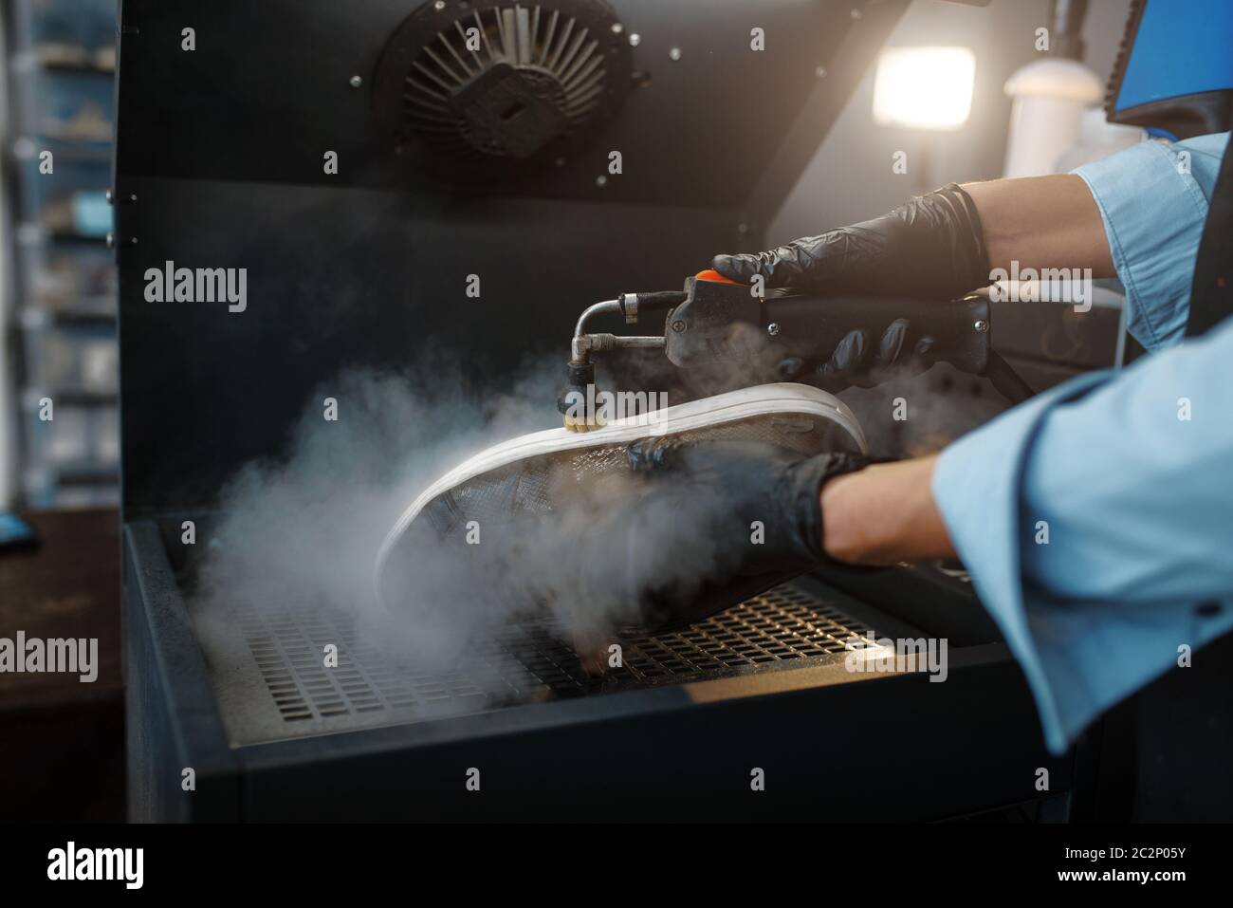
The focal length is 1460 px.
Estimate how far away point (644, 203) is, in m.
1.226
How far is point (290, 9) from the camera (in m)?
0.993
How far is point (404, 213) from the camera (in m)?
1.141
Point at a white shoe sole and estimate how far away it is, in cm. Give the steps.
Location: (642, 427)
Opposite edges: (387, 534), (835, 398)
Size in pixels = sqrt((835 - 387)**2 + (534 - 398)**2) = 468 px
True size ~ 27.9 cm
Depth = focal length * true size / size in pixels = 1460 * 27.9 / 468 = 87.0 cm
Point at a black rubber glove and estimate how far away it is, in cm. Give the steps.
Location: (711, 526)
Opposite edges: (596, 572), (867, 461)
Size in pixels = sqrt((867 - 596)**2 + (572 - 461)**2) = 293 px
True size ~ 16.2 cm
Depth = focal length * true size / size in pixels = 1460 * 16.2 / 293 = 80.7 cm
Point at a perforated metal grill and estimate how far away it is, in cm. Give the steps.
Location: (526, 658)
Opposite edges: (266, 678), (862, 629)
Size in pixels = sqrt((862 - 266)**2 + (678 - 629)**2) = 598 px
True size ~ 40.2 cm
Depth = focal length * true size / size in pixels = 1460 * 40.2 / 598 = 98.1 cm
